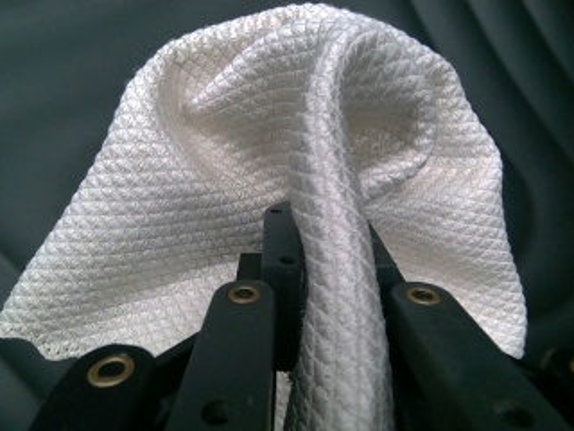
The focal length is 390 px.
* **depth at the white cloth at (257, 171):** 14.0 cm
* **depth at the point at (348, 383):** 6.5 cm
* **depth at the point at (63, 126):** 19.6 cm
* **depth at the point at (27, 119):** 19.4 cm
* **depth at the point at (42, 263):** 12.3 cm
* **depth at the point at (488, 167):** 15.6 cm
